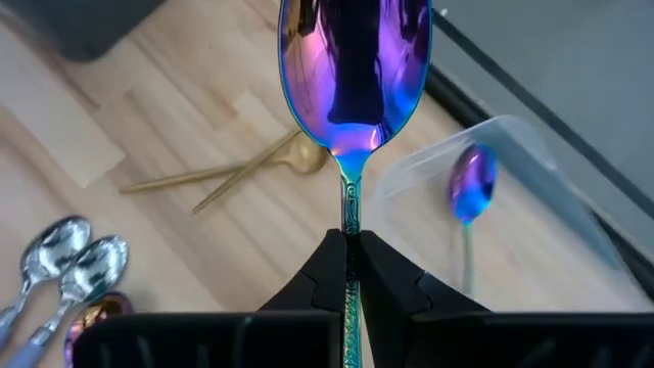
closer one? the iridescent purple-blue spoon at x=353, y=71 / point x=595, y=112

iridescent purple-blue spoon at x=353, y=71

distance the iridescent purple-blue spoon at x=353, y=71 and point x=568, y=251
I need it in cm. Digits only.

33.3

What's the camera's distance to point x=162, y=91, in cm? Digits only.

29.8

For the log: distance between point x=546, y=127 and point x=162, y=91, in cm? Digits only.

151.5

What's the z-distance of point x=413, y=79 from the camera, in cm? Digits only.

9.8

